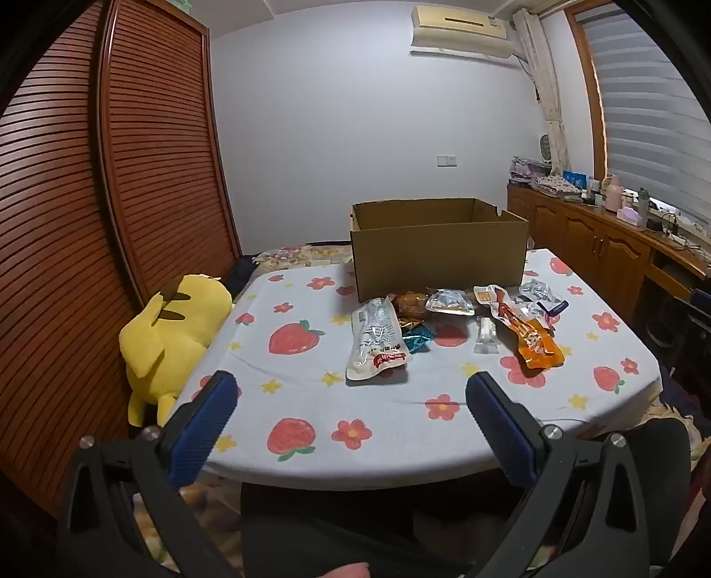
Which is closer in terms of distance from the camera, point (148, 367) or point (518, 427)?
point (518, 427)

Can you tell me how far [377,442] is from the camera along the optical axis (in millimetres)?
224

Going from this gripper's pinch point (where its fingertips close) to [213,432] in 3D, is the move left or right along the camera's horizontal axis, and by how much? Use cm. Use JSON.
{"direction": "left", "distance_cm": 4.9}

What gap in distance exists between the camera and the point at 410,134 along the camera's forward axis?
6.203ft

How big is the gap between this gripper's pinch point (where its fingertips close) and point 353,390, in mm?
172

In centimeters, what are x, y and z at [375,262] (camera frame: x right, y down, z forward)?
(3.4, -5.0, 41.5)

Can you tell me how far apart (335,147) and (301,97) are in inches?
20.82

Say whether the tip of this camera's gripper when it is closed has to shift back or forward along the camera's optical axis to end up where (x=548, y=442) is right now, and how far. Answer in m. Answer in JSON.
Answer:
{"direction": "back", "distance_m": 0.077}

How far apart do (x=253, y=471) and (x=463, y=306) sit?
1.063 ft

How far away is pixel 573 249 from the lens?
1.323 metres

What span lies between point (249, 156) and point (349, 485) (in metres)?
2.350

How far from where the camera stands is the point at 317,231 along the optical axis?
2.286 meters

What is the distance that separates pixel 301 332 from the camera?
1.292 ft

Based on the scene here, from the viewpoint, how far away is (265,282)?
0.575 m

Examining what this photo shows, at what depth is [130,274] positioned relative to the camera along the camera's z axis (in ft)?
1.890

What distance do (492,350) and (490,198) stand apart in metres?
2.295

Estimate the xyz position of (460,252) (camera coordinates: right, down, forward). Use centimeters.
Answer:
(17.1, -6.7, 40.7)

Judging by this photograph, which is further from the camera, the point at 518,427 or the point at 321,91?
the point at 321,91

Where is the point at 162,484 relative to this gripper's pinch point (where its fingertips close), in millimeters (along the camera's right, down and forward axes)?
(-45, 10, -90)

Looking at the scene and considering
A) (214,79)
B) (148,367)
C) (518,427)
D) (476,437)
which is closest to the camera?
(518,427)

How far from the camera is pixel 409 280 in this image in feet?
1.416

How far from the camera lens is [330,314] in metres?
0.433

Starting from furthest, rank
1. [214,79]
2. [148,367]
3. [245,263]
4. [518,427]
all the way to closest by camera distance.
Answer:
[214,79] → [245,263] → [148,367] → [518,427]

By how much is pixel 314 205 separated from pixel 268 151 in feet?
2.032

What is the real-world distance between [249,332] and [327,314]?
0.129 m

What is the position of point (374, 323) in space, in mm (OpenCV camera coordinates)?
(28, 37, 360)
